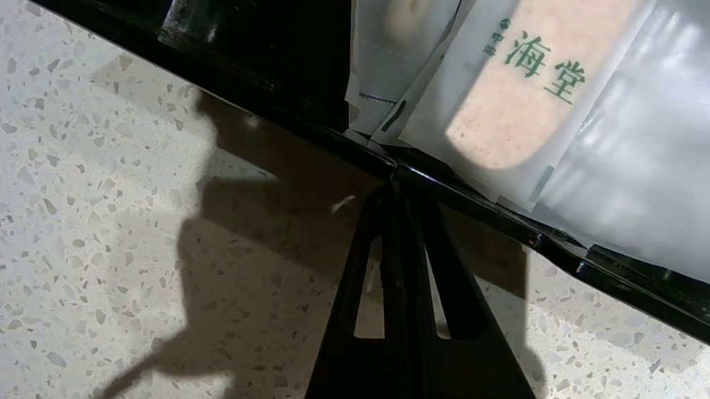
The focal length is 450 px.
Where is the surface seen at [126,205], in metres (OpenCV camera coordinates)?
(-0.076, 0.002, 0.150)

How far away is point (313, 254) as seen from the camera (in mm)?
150

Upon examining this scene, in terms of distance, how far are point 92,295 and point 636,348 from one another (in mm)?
188

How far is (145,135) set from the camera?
147 millimetres

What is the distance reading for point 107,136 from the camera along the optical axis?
0.484 ft

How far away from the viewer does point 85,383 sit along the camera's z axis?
0.514 ft

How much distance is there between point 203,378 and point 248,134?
86 millimetres

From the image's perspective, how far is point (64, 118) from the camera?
5.80 inches

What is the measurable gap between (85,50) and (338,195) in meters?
0.09

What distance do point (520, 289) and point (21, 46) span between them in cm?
17.9

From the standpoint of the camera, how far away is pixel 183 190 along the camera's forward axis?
149mm

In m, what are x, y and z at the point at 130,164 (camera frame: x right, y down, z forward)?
(-0.073, -0.011, 0.148)

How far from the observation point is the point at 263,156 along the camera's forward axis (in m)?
0.15

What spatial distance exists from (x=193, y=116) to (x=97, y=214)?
46 mm

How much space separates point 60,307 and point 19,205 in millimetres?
37

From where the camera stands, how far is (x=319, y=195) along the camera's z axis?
14.8 cm

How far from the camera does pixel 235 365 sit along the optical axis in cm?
15.5

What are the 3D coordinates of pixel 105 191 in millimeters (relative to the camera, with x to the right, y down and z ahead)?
(-82, -3, 149)
